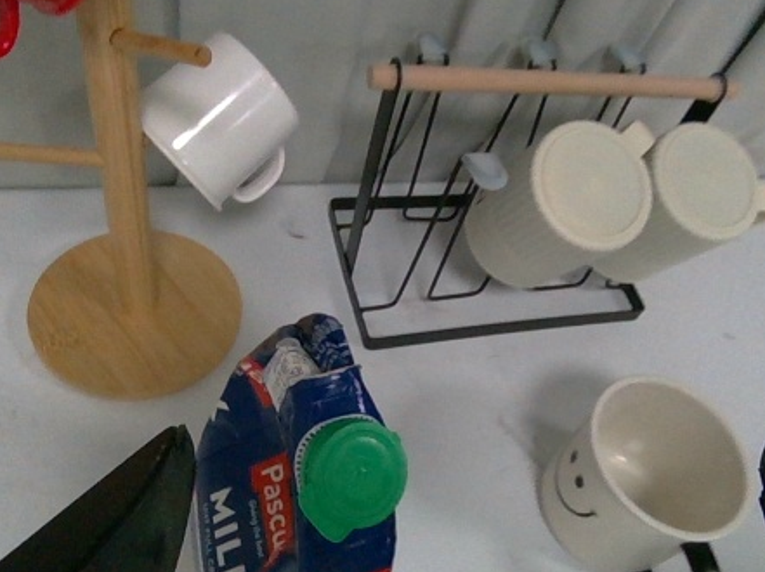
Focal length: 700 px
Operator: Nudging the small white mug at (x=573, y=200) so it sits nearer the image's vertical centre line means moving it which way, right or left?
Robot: Left
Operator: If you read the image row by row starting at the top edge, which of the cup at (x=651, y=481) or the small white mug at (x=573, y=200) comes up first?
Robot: The small white mug
